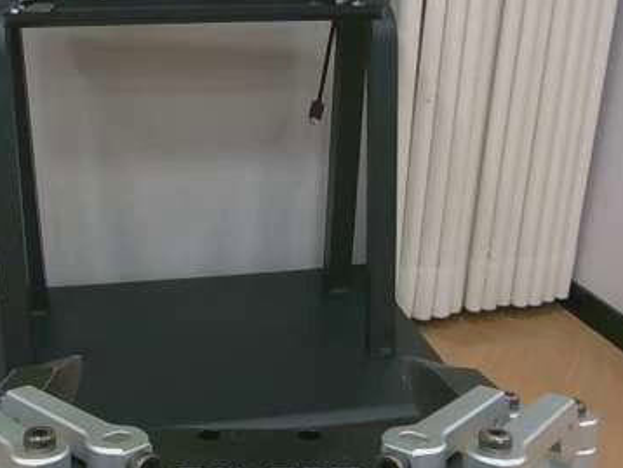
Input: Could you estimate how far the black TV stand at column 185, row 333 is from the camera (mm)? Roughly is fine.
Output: Approximately 1069 millimetres.
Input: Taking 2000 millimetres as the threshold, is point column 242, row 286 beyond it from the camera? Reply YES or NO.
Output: NO.
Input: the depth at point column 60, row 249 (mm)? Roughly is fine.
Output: Approximately 1186 millimetres.
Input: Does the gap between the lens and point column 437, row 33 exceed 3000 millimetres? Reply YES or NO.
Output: NO.
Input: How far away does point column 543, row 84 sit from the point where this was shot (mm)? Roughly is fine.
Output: Approximately 1187 millimetres.
